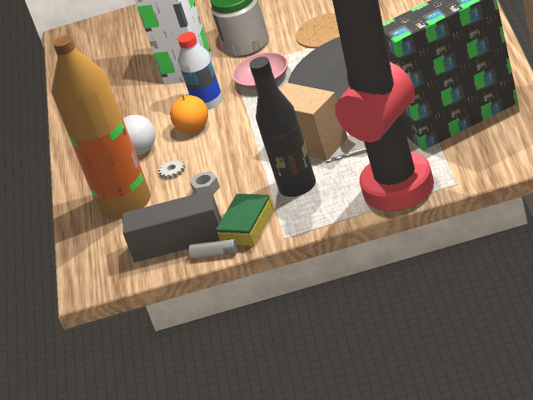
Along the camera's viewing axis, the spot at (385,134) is 2.58 meters out.
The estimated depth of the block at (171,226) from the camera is 2.67 meters.
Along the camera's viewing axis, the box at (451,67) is 2.69 meters out.
